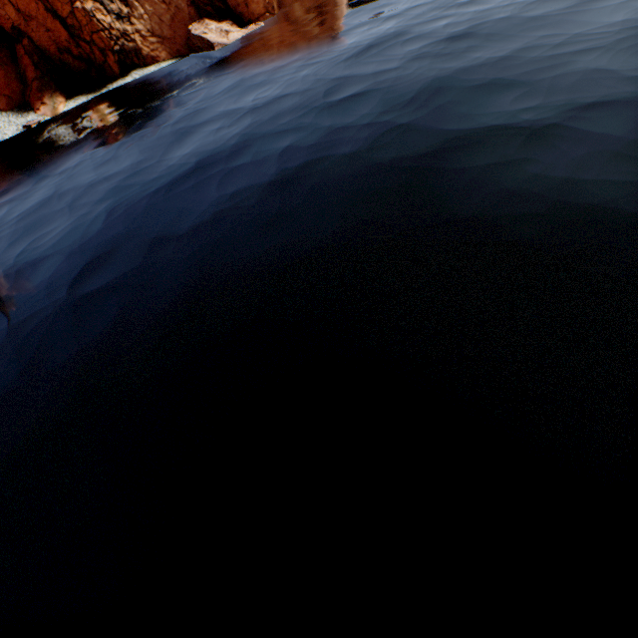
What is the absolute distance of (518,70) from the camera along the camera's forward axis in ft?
60.0

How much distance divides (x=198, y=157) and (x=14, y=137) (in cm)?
3668

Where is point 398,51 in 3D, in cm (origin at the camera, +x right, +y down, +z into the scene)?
(627, -2119, 2525)

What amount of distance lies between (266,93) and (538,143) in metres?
22.0

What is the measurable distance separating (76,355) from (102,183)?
646 inches

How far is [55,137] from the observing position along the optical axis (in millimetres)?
34594

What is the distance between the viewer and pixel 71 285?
15.5m

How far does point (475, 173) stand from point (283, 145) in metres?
11.6

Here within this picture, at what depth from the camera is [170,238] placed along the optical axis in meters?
16.0

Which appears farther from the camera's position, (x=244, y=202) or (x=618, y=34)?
(x=618, y=34)

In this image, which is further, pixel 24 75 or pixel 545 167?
pixel 24 75

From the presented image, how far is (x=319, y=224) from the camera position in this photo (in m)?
13.8

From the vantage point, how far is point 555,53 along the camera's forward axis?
60.6 ft

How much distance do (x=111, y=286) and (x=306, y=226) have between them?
9383 mm

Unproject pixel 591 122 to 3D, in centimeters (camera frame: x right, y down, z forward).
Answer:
(1169, -844, 1367)

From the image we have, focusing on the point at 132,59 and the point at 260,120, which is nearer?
the point at 260,120

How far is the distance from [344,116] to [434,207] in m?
11.5

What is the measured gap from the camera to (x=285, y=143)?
64.4ft

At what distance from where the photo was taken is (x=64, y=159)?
94.7ft

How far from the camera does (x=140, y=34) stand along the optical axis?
4391 centimetres

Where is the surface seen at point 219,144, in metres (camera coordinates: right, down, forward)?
(-6.86, -12.11, 22.08)

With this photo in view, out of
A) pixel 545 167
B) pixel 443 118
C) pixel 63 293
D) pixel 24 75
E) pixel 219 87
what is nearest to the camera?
pixel 545 167

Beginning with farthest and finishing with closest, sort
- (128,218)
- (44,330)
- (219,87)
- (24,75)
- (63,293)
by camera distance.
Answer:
(24,75)
(219,87)
(128,218)
(63,293)
(44,330)
